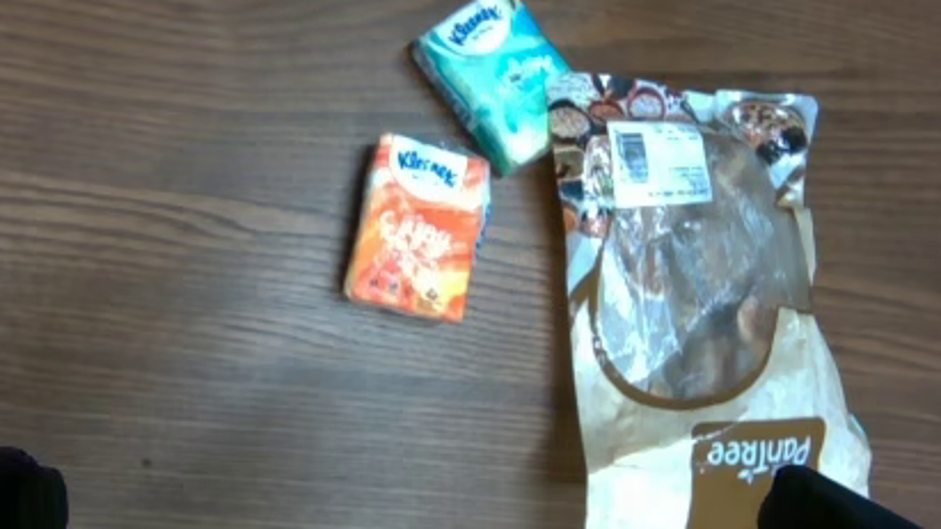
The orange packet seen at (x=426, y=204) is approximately 2.0 in in width.
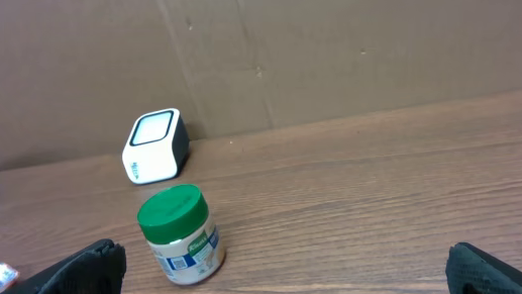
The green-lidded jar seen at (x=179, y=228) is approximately 2.5 in in width.
